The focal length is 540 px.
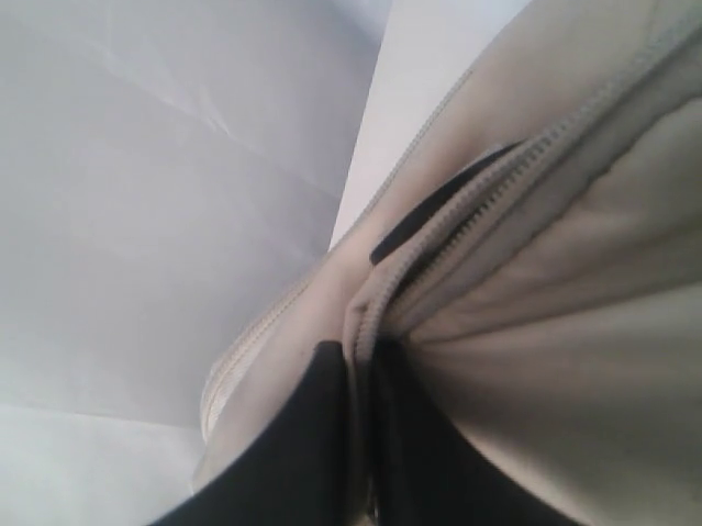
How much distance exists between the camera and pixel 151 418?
39.6 centimetres

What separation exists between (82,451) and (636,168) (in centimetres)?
37.2

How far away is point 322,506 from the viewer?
0.065m

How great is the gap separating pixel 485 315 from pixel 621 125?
0.051m

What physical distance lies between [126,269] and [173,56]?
16.5 centimetres

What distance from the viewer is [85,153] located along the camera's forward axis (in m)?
0.368

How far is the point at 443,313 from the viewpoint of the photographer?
125mm

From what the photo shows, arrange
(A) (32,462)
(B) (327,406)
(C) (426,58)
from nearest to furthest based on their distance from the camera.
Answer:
(B) (327,406) → (A) (32,462) → (C) (426,58)

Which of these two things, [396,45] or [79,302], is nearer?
[79,302]

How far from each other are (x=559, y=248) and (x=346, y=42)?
0.459 meters

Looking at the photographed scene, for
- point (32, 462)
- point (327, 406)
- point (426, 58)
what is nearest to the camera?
point (327, 406)

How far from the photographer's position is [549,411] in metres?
0.120

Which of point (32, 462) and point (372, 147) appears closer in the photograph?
point (32, 462)

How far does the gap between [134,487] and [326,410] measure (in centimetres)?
36.0

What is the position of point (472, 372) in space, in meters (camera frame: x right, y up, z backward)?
(0.027, -0.025, -0.123)

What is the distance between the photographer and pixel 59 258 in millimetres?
357

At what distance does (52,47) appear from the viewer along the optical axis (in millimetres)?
355

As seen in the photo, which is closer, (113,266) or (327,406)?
(327,406)

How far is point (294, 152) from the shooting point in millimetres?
485

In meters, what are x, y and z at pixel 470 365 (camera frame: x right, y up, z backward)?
(0.027, -0.023, -0.123)

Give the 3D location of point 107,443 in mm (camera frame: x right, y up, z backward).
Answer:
(-165, -121, -375)

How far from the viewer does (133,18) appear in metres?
0.389

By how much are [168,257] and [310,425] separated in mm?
348
